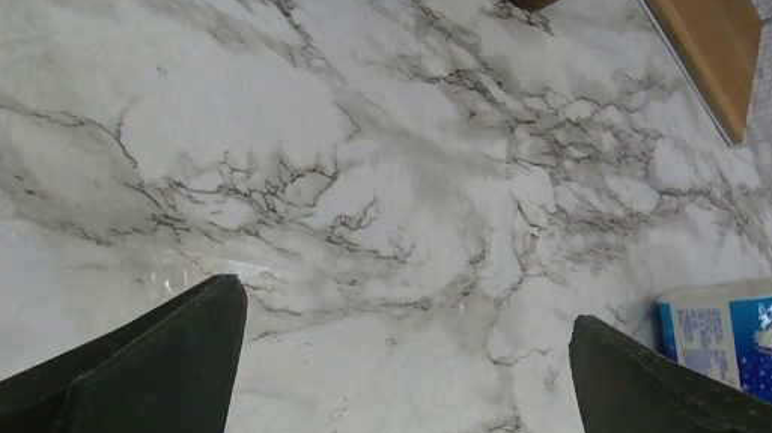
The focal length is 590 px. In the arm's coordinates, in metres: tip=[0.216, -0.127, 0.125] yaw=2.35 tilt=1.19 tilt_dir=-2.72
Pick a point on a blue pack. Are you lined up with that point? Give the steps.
Blue pack: pixel (754, 337)
Spot straight below the gripper: (221, 341)
Error right in the image ≈ 0.320 m
Error up in the image ≈ 0.007 m
Image right, in the arm's axes = (cos(yaw), sin(yaw)) = (cos(2.35), sin(2.35)) = (-0.703, 0.711)
Image up, in the arm's axes = (-sin(yaw), cos(yaw)) = (-0.711, -0.703)
Move = error right * image right + error up * image up = 0.320 * (-0.703, 0.711) + 0.007 * (-0.711, -0.703) = (-0.230, 0.223) m
Target = tip + move = (0.216, -0.127) + (-0.230, 0.223) = (-0.014, 0.096) m
Distance to move = sqrt((-0.230)^2 + 0.223^2) = 0.320 m
Lined up (within 0.02 m)? 0.320 >= 0.02, so no
